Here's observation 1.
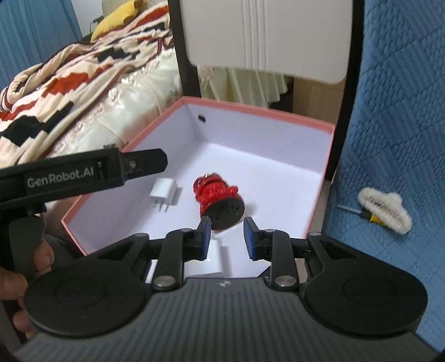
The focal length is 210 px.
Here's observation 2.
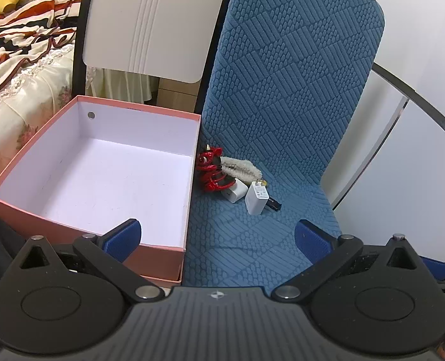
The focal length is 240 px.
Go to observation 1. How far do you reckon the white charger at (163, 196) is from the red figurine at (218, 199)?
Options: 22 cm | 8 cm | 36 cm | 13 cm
13 cm
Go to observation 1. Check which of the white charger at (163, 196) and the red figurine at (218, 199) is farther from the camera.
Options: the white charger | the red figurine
the white charger
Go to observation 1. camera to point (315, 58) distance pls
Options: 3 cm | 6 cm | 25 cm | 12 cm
25 cm
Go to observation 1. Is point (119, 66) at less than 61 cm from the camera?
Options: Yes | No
Yes
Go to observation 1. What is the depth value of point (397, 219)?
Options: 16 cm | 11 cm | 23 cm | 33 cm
23 cm
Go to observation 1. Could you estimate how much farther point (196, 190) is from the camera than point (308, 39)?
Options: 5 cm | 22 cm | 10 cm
10 cm
